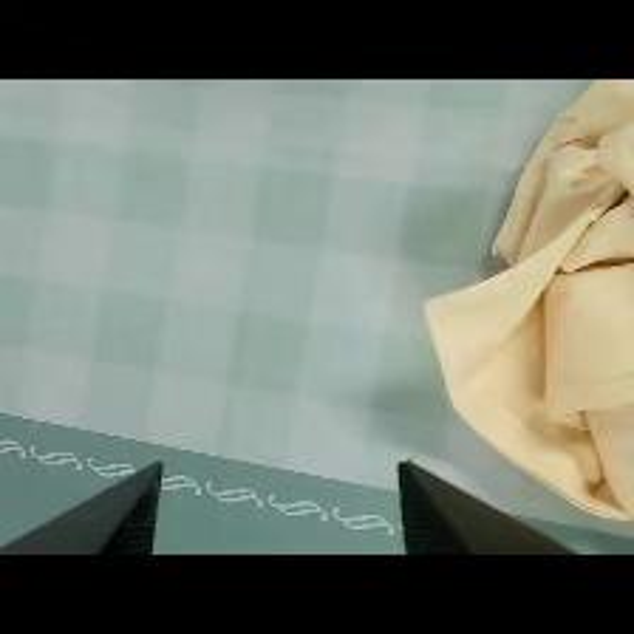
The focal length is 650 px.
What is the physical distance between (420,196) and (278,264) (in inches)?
3.28

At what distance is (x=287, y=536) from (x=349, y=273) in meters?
0.147

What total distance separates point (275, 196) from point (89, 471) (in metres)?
0.188

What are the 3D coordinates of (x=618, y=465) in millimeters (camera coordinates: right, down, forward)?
(162, 54, 308)

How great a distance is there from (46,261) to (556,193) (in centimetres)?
27.6

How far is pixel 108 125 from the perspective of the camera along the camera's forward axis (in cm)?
37.4

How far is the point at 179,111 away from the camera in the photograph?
367mm

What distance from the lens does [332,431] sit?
34.9cm

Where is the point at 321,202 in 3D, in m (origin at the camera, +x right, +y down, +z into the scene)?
(0.025, -0.082, 0.352)

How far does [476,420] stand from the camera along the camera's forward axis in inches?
12.92

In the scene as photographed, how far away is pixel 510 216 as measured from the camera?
330 millimetres

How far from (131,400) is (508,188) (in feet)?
0.766

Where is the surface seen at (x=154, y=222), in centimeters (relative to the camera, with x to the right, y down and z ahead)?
(-6.9, -7.4, 36.8)

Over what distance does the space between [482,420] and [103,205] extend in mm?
240

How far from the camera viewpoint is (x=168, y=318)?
1.197 ft

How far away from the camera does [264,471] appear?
13.99 inches

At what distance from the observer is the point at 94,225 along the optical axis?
1.226 ft

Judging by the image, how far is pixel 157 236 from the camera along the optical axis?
368mm
